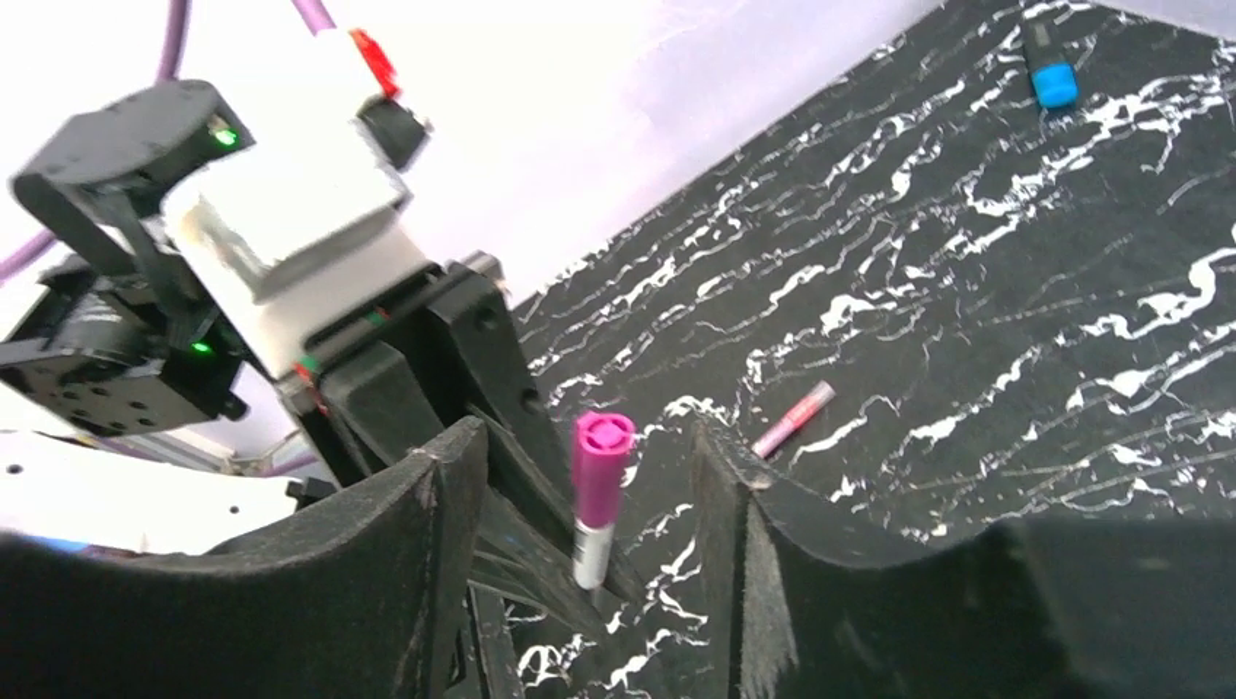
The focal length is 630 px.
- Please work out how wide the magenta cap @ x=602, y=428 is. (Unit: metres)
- 0.013 metres
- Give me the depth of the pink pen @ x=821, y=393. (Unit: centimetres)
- 46.6 centimetres
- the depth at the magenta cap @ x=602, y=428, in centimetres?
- 14.2 centimetres
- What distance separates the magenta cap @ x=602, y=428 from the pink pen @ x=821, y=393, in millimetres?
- 358 millimetres
